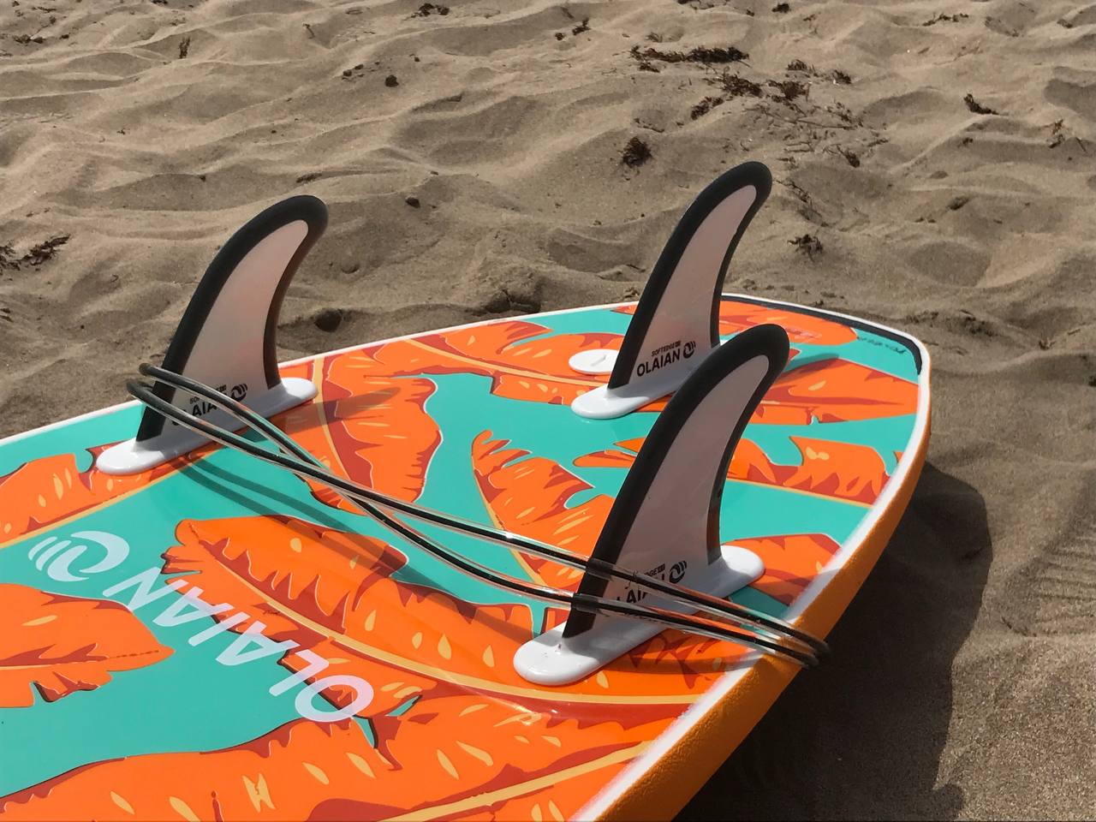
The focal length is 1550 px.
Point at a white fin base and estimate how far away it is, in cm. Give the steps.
Location: (626, 630)
Edge pixels: (523, 676), (759, 558)
Size in the image = √((759 - 523)² + (676 - 558)²) = 264 px
Physical size ≈ 10.6 cm
Depth = focal length · physical size / size in the image = 1550 · 10.6 / 264 = 62.2 cm
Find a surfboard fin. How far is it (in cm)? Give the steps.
Location: (669, 512)
Edge pixels: (563, 683), (774, 328)
Size in the image = √((774 - 563)² + (683 - 328)²) = 413 px
Physical size ≈ 16.6 cm
Depth = focal length · physical size / size in the image = 1550 · 16.6 / 413 = 62.3 cm
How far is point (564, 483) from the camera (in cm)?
74.0
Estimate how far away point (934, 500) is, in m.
0.88
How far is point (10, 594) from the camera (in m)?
0.66
